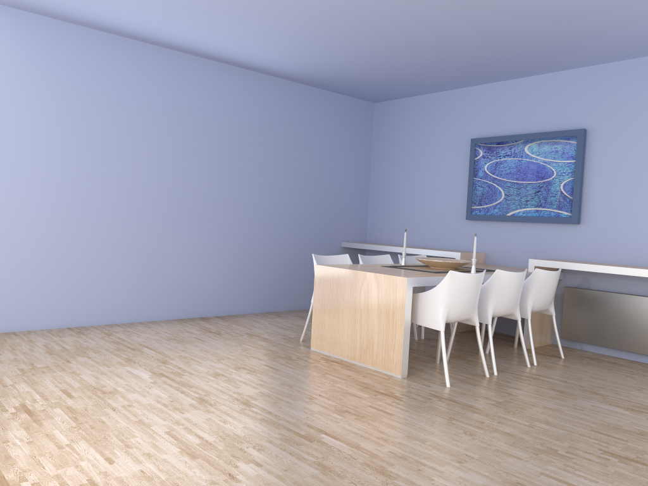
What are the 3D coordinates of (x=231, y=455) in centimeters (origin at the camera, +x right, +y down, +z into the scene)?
(-42, 96, 253)

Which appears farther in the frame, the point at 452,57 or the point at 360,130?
the point at 360,130

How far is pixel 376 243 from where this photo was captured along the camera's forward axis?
7.20m

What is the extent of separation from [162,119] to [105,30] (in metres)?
0.93

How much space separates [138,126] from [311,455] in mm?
3893

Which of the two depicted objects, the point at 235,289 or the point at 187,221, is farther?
the point at 235,289

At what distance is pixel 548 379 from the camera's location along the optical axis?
4180 millimetres

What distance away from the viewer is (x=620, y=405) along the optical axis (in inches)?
143

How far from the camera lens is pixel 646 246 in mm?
4934

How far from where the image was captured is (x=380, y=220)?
24.1 ft

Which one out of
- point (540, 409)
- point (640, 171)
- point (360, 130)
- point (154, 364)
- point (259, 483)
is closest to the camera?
point (259, 483)

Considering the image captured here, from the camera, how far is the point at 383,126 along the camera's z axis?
7.32m

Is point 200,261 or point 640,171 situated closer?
point 640,171

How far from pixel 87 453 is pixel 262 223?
4.11 metres

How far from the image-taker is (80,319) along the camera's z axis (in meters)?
5.13

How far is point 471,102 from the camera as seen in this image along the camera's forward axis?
6325mm

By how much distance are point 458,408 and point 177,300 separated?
11.0ft

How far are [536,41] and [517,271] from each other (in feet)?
6.70

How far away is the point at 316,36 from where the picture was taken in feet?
16.1

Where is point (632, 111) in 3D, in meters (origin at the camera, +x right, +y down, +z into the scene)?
(2.77, -1.18, 5.04)

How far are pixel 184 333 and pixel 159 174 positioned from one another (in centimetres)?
160

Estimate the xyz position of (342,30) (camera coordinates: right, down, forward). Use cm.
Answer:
(16, -179, 472)

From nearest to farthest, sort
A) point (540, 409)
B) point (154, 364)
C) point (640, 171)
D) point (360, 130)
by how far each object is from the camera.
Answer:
point (540, 409)
point (154, 364)
point (640, 171)
point (360, 130)
